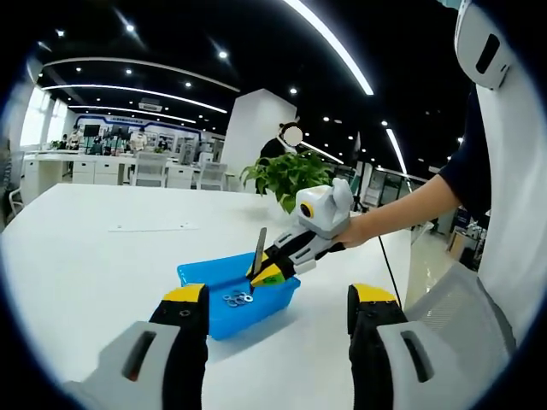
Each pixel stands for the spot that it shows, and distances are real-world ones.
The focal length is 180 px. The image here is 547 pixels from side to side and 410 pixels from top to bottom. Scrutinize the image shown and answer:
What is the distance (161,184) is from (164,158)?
0.357m

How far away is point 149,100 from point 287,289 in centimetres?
641.1

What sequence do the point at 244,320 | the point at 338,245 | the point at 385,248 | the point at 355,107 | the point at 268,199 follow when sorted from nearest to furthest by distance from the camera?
the point at 244,320
the point at 338,245
the point at 385,248
the point at 268,199
the point at 355,107

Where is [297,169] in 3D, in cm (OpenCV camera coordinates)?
(8.2, -14.5, 70.5)

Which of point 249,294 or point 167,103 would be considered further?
point 167,103

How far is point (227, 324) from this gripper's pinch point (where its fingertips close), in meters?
0.119

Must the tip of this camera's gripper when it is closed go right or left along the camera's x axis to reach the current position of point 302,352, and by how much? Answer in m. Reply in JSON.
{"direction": "right", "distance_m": 0.030}

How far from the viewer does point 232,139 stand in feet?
11.787

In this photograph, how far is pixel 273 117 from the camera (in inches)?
134.21

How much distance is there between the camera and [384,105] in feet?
9.042

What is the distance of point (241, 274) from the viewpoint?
1.076ft

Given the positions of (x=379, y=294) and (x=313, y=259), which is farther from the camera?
(x=313, y=259)

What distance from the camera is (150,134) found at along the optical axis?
440.6cm

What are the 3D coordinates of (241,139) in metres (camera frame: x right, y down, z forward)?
(-0.716, -1.332, 3.405)

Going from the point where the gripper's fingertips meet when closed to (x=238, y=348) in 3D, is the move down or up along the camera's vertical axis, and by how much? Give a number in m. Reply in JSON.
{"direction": "down", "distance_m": 0.122}

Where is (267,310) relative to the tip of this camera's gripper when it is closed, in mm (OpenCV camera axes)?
(-18, 95, 118)

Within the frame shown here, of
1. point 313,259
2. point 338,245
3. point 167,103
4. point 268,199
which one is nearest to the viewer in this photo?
point 313,259

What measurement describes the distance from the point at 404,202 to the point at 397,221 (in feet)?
0.115

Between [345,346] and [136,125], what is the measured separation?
6739mm

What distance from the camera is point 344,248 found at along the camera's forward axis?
28.8 cm

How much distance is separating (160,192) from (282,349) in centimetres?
91.4

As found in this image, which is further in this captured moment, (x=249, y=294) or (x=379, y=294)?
(x=249, y=294)

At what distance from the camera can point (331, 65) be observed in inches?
87.17

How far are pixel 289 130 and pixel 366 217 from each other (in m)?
1.553

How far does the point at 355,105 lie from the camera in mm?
3174

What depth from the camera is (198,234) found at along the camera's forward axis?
48.0 centimetres

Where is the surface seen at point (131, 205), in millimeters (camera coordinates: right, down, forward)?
(-555, -2, 522)
